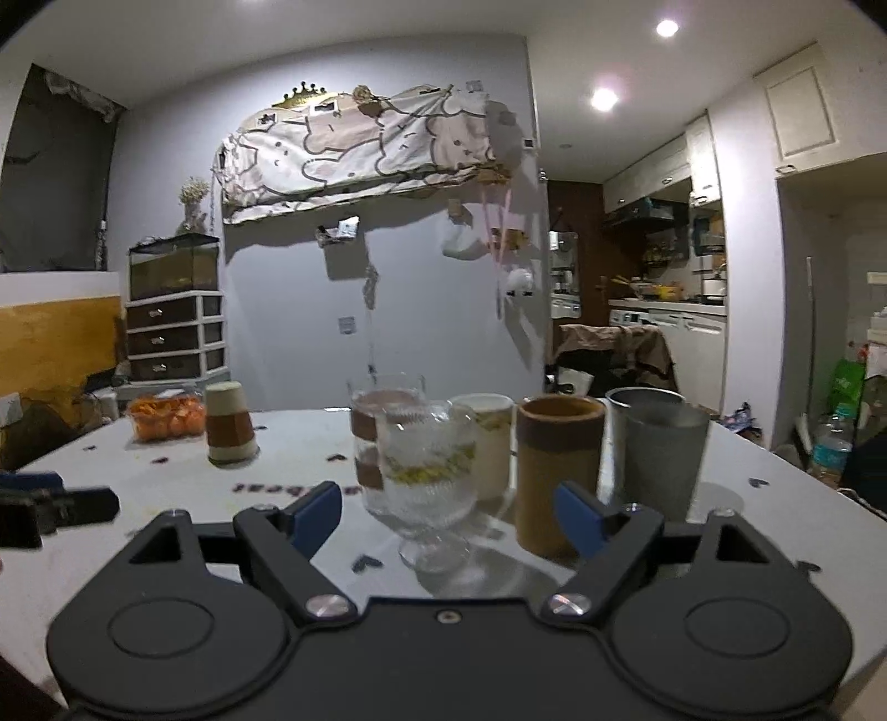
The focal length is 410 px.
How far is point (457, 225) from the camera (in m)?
1.28
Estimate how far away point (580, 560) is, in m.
0.30
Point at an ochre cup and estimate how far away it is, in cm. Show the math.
Location: (557, 471)
Edges: (516, 475), (597, 481)
Apparent span = √((597 - 516)² + (481 - 475)²) = 81 px
Actual span ≈ 6.3 cm
Depth = focal length × actual span / apparent span = 410 × 6.3 / 81 = 31.9 cm
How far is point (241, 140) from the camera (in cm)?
116.9
